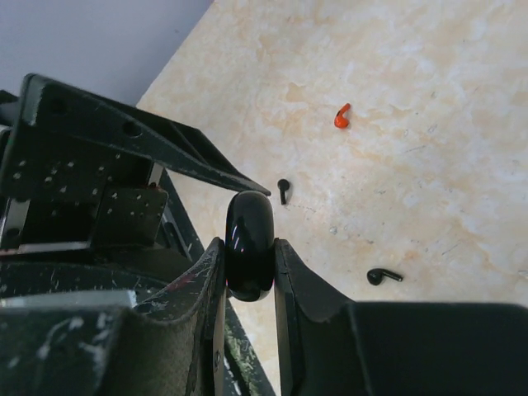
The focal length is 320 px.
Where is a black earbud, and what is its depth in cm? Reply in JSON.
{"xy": [374, 275], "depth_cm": 31.5}
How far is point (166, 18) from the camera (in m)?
0.654
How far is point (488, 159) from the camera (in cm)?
29.2
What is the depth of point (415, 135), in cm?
33.5
